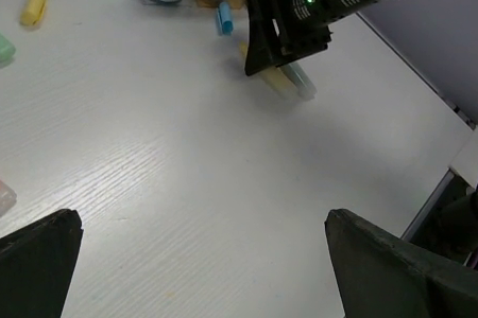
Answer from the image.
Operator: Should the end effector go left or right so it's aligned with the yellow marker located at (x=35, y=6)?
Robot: Left.
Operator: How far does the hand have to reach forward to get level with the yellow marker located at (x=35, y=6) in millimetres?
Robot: 347 millimeters.
